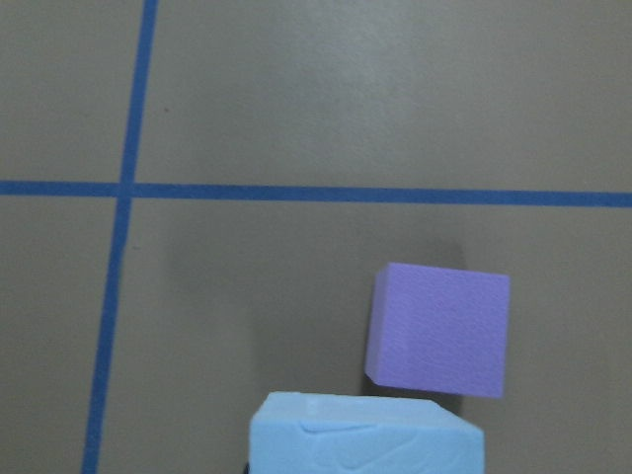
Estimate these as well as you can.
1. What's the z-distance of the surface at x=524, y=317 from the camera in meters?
0.283 m or so.
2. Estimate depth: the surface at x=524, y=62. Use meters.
Approximately 0.314 m.
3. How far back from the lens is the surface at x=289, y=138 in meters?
0.305 m or so.
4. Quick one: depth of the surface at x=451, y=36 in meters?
Roughly 0.318 m from the viewpoint.
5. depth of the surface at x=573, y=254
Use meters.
Its depth is about 0.290 m.
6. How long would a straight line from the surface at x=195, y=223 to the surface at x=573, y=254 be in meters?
roughly 0.243 m
